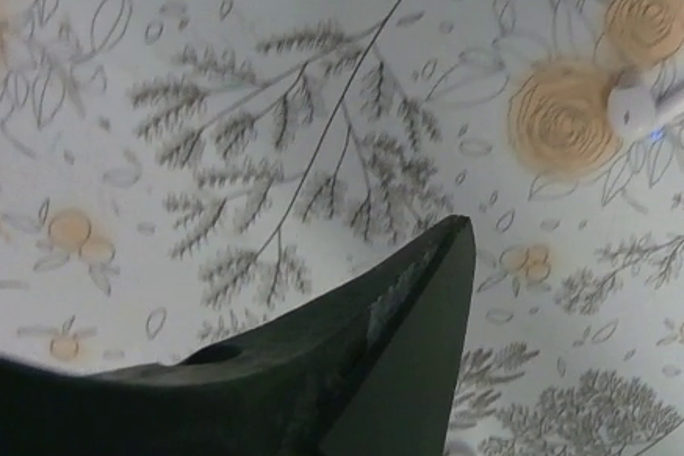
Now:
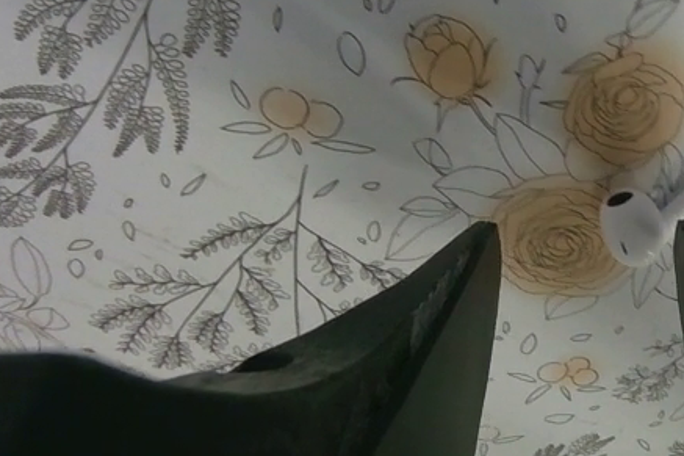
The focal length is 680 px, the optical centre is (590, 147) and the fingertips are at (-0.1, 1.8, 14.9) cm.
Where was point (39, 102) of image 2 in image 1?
out of view
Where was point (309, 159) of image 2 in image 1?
out of view
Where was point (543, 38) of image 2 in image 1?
out of view
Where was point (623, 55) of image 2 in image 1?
out of view
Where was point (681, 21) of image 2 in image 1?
out of view
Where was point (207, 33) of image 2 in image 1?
out of view
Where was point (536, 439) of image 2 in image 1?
[471, 338]
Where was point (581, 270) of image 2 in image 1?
[573, 154]
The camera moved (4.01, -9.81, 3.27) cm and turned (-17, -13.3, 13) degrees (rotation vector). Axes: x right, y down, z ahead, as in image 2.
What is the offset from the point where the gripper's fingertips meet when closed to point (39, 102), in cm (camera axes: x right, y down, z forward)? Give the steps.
In image 1: out of view, so can't triangulate
Depth by eye ≈ 14.3 cm
Right of the camera ≈ -11.8 cm
Down from the camera ≈ -1.0 cm
From the fingertips = (right, down, depth) − fingertips = (-11.8, -1.0, 14.3) − (-0.1, 1.8, 14.9) = (-11.7, -2.8, -0.6) cm
Is that point where the fingertips would close? no
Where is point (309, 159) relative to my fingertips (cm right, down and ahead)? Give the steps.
In image 1: out of view, so can't triangulate
Depth by eye ≈ 15.4 cm
Right of the camera = (x − centre x) × depth ÷ focal length = (309 − 590) × 15.4 ÷ 680 = -6.4 cm
Down from the camera = (y − centre y) × depth ÷ focal length = (159 − 147) × 15.4 ÷ 680 = 0.3 cm
From the fingertips = (right, down, depth) − fingertips = (-6.4, 0.3, 15.4) − (-0.1, 1.8, 14.9) = (-6.3, -1.5, 0.5) cm
Is that point where the fingertips would close? no
